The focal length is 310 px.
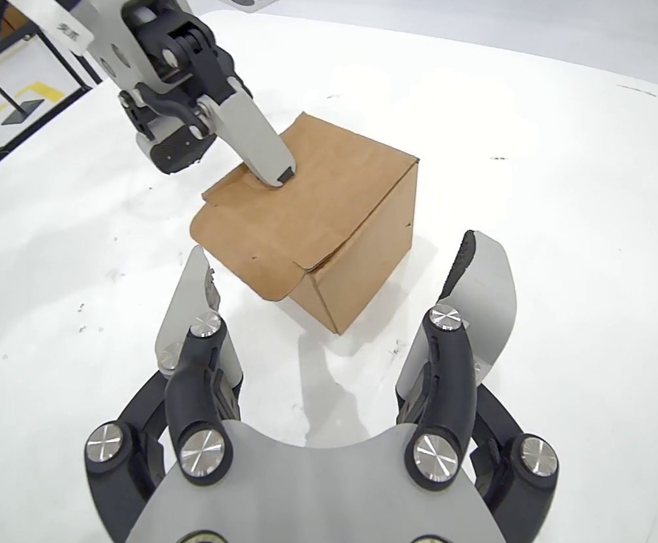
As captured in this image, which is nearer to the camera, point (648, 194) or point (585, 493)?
point (585, 493)

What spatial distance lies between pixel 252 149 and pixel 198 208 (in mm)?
150

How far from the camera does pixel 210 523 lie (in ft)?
0.178

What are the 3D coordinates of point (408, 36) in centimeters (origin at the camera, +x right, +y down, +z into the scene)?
(9.1, -27.6, 33.6)

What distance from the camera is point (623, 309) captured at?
17.0 cm

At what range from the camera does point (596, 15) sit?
129.7cm

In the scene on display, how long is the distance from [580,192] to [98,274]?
0.387 m

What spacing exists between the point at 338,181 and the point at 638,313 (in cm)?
18.7

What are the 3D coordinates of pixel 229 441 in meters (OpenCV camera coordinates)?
(-0.020, 0.033, 0.064)

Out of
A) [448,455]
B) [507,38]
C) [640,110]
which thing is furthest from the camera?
[507,38]

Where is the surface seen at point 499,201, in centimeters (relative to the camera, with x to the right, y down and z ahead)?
(12.2, -5.0, 21.9)

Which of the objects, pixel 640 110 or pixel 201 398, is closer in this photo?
pixel 201 398

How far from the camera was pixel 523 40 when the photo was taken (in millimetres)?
1310

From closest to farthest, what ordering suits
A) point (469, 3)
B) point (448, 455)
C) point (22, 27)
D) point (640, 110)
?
point (448, 455), point (640, 110), point (22, 27), point (469, 3)

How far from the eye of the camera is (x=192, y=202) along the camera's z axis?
11.24 inches

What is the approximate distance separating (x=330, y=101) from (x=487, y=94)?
0.508 ft

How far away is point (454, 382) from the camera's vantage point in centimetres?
7.2

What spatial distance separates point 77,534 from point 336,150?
0.863ft

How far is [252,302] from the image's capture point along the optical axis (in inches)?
8.90

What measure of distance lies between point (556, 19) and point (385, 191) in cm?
202.8

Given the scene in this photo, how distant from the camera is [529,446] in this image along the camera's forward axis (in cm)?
7.1

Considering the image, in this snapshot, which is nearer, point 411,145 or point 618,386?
point 618,386

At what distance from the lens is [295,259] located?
0.462 ft
